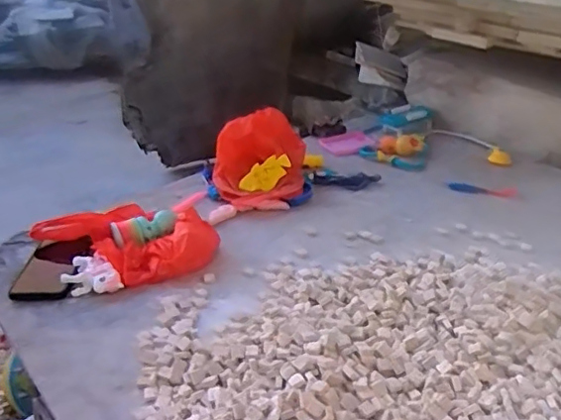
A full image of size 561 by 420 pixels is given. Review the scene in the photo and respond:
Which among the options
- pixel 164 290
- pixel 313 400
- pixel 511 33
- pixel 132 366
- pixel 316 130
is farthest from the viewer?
pixel 316 130

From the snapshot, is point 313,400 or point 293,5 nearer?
point 313,400

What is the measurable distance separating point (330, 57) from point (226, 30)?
337 mm

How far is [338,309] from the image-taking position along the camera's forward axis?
76.4cm

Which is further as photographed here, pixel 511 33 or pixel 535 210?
pixel 511 33

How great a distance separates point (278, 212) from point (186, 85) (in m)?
0.87

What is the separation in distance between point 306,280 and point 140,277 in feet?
0.80

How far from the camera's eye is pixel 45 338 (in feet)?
2.52

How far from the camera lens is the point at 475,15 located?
1154mm

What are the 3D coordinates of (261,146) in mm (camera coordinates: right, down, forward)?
(-37, -121, 1087)

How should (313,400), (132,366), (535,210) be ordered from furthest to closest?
1. (535,210)
2. (132,366)
3. (313,400)

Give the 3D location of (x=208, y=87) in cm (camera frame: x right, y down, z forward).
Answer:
(-22.6, -38.6, 180.3)

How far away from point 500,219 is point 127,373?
0.67m

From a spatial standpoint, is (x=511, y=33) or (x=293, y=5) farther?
(x=293, y=5)

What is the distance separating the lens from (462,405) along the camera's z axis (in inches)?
23.00

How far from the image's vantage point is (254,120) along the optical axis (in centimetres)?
105.9

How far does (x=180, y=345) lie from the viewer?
720 millimetres

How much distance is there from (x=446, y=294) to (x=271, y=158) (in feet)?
1.49

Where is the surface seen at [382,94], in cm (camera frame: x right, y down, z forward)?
(28.5, -32.3, 160.3)

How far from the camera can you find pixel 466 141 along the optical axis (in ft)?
4.30

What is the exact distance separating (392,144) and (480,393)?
743 millimetres

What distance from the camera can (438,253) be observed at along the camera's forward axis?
2.952 ft

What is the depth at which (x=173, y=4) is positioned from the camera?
4.810 ft
